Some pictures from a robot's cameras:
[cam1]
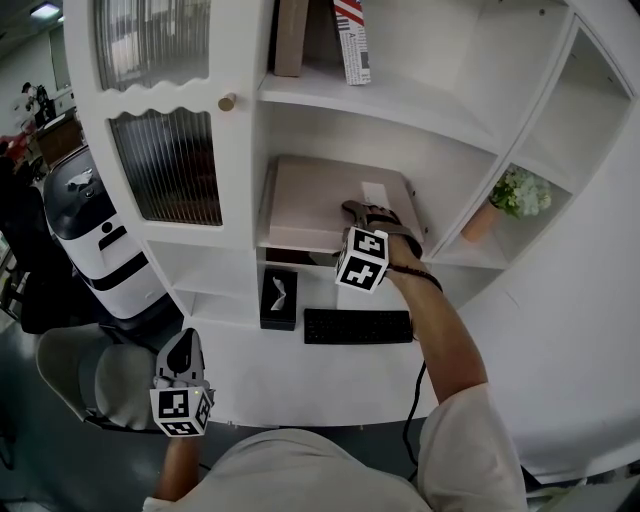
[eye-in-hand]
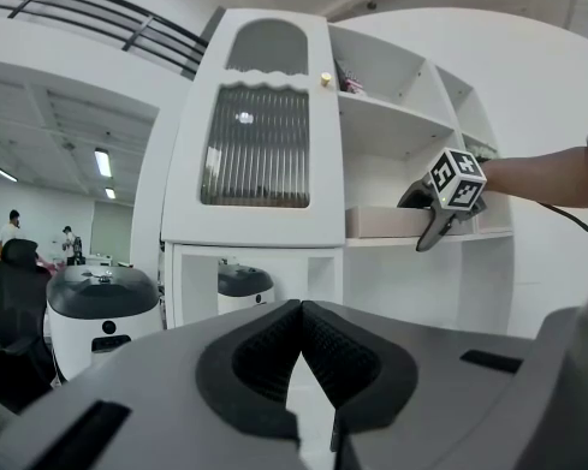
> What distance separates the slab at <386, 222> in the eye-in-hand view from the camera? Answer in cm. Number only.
31.7
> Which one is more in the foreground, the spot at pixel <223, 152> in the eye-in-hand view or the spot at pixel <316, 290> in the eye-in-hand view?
spot at pixel <223, 152> in the eye-in-hand view
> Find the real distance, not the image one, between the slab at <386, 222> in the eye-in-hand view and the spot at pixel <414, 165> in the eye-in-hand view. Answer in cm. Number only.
42.0
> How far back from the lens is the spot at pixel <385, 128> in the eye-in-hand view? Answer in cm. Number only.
41.4
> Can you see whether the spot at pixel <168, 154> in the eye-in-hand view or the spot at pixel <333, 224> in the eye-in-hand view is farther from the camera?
spot at pixel <168, 154> in the eye-in-hand view
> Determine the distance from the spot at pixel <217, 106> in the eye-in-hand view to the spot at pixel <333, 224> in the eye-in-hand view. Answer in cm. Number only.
30.4
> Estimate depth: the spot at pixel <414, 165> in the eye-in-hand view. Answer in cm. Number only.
55.3
